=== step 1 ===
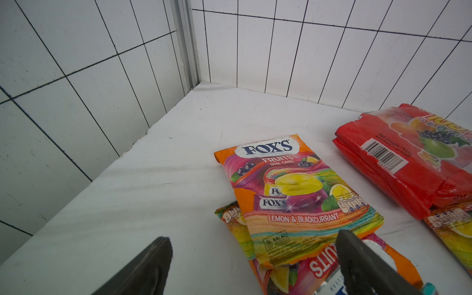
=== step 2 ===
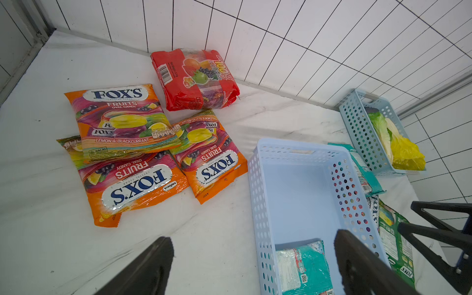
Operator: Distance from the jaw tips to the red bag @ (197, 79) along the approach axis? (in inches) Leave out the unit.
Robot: 12.5
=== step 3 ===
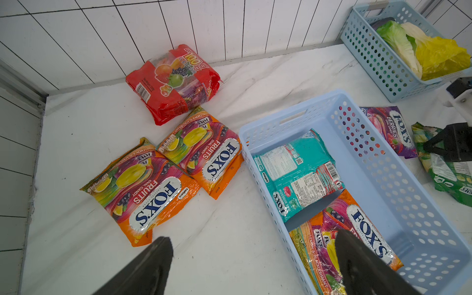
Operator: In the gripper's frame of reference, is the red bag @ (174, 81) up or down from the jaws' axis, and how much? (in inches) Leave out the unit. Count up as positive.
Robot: +1.9
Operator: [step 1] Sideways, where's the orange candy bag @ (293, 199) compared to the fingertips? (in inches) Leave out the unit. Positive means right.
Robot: +2.1
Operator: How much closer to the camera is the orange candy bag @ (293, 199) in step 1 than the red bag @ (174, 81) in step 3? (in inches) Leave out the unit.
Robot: 7.0
